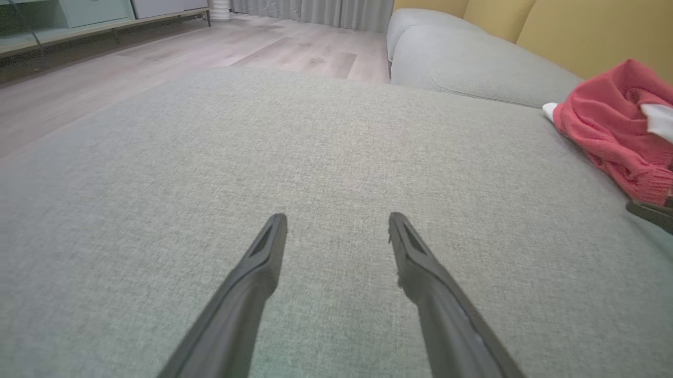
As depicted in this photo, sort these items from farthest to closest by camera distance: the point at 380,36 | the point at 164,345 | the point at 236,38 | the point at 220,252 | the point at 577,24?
the point at 380,36, the point at 236,38, the point at 577,24, the point at 220,252, the point at 164,345

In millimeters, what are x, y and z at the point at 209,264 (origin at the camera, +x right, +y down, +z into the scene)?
(-72, 36, 145)

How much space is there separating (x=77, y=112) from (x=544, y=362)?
148.4 centimetres

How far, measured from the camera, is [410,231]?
9.4 centimetres

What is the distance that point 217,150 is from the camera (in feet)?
0.708

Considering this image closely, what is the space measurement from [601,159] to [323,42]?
2.582 meters

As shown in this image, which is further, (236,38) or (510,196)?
(236,38)

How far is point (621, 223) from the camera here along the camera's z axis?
7.45 inches

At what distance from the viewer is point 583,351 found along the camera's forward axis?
0.128m

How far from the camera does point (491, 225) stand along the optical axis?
0.179 m

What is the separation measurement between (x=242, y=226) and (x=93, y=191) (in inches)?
4.54

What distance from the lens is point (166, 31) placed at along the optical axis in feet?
6.789

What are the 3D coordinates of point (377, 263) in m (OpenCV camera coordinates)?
(0.024, 0.038, 0.153)

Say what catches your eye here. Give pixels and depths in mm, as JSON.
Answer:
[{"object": "yellow backrest", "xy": [578, 26], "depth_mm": 894}, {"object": "garment", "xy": [615, 126], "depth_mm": 237}, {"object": "low cabinet", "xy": [63, 21], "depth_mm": 1234}]

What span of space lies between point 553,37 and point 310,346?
4.901 ft

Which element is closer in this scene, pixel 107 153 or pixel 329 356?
pixel 329 356

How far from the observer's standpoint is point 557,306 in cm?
14.3

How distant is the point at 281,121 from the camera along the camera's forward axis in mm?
259
